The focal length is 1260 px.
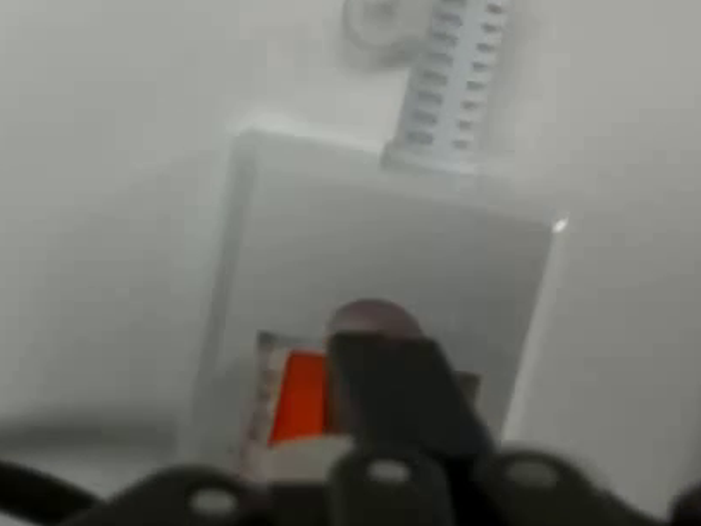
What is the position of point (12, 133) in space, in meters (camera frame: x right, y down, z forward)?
(-0.058, -0.022, 0.212)

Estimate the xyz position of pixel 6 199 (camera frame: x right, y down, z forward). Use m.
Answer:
(-0.060, -0.011, 0.213)

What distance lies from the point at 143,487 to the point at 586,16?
0.130 metres

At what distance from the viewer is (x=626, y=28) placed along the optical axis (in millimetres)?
219

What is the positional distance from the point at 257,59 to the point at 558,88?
51 millimetres

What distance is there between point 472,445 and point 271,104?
0.302ft

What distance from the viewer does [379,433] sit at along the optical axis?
5.52 inches

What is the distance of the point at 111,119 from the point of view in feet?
0.698

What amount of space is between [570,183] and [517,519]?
10.8 centimetres

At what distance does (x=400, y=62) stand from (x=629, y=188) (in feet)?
0.146

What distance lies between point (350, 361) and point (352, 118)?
0.224ft

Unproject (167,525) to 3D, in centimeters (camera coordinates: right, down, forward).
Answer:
(-1.7, 2.4, 11.4)

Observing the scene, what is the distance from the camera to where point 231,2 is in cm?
21.1

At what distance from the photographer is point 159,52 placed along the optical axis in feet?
0.694

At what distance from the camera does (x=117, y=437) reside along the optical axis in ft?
0.732

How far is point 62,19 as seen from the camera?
0.686ft

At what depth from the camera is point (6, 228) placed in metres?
0.214

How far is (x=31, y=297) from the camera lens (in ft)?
0.712
